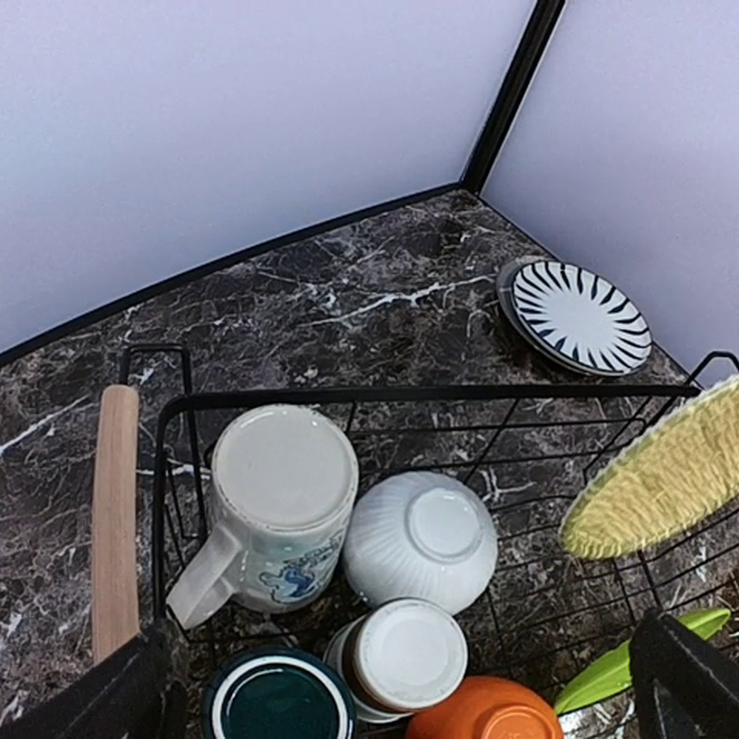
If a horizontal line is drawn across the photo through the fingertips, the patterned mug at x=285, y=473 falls above it.
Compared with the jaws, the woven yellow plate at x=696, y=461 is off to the right.
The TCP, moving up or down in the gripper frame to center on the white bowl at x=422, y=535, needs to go 15 cm down.
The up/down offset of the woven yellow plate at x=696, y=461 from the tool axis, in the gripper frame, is 8 cm down.
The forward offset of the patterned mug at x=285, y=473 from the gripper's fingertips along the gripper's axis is 15 cm.
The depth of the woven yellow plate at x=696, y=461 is 29 cm.
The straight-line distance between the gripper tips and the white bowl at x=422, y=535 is 25 cm.
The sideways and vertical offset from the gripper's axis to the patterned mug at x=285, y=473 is 6 cm left and 6 cm down.
